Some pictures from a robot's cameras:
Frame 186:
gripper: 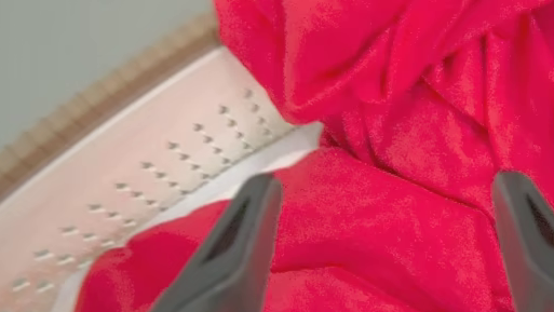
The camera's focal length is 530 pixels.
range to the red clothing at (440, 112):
20.5 cm
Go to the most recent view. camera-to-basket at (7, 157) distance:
18.0 cm
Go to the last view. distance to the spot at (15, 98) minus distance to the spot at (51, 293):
11.6 cm
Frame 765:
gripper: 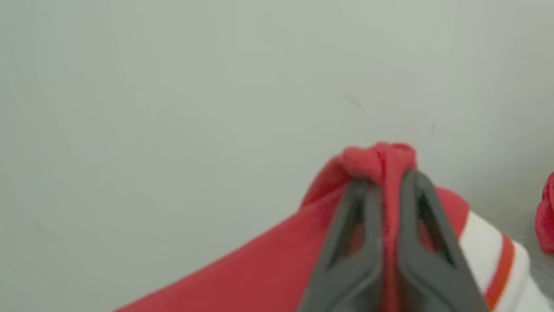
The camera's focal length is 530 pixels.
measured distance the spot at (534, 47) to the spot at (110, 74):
73.4 cm
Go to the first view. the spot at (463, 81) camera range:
19.4 cm
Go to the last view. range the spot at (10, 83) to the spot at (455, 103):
65.1 cm
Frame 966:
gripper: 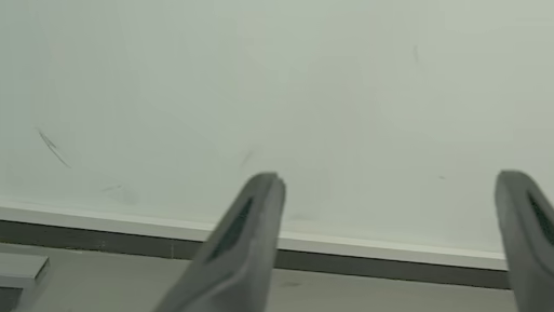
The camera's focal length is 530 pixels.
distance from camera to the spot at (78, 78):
71.9 cm
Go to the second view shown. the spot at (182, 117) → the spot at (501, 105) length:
58.9 cm
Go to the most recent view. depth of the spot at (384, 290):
80.6 cm
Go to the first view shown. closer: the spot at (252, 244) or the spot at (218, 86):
the spot at (252, 244)
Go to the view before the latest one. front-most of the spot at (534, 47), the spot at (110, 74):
the spot at (110, 74)
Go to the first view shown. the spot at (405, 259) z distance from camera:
20.2 cm
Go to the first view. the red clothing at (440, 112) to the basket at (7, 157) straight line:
15.2 cm
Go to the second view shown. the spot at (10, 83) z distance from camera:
61.1 cm
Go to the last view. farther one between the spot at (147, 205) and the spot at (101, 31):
the spot at (147, 205)
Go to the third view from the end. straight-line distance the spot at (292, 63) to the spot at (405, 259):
8.8 cm
